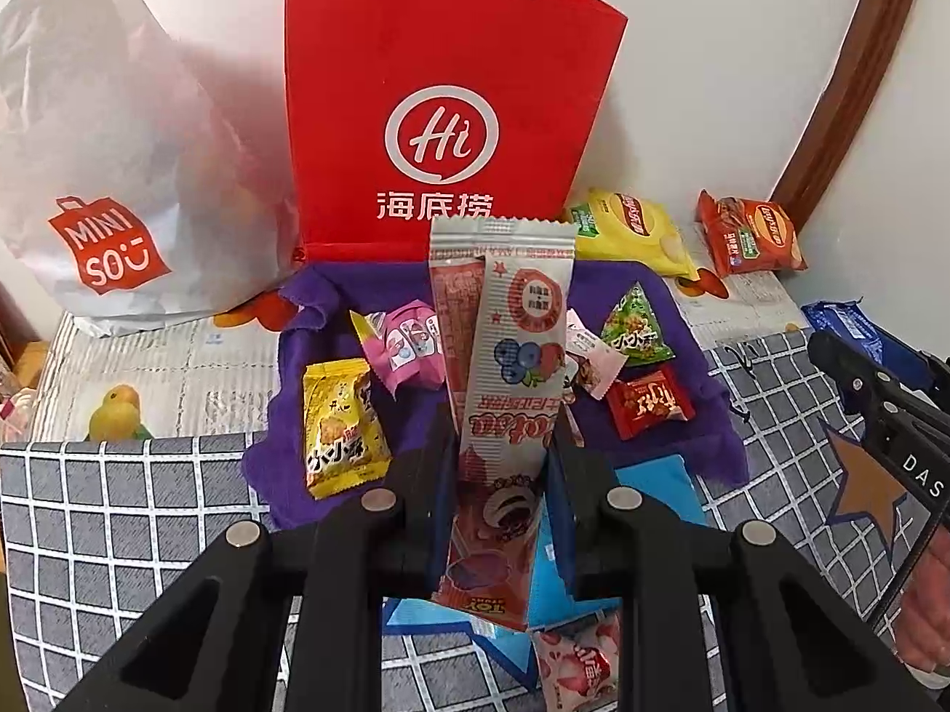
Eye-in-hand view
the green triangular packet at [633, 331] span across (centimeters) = 5.1
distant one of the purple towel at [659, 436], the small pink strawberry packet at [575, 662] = purple towel
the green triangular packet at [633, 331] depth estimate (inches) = 14.9
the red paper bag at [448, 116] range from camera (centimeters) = 29.9
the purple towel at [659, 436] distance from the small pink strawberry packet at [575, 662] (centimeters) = 19.4
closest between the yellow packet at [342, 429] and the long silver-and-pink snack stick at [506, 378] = long silver-and-pink snack stick
